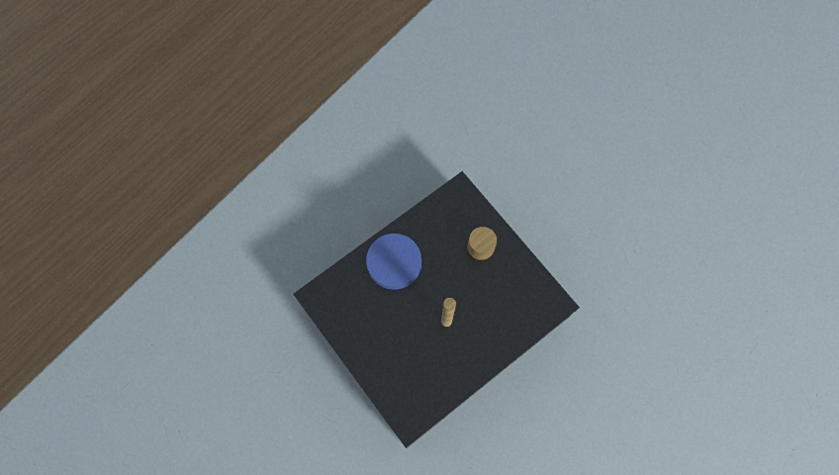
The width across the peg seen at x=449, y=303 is 0.8 cm.
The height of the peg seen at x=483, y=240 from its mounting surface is 1.8 cm.
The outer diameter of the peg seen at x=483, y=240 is 2.0 cm.
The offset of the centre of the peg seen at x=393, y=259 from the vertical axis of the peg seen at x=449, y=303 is 5.8 cm.
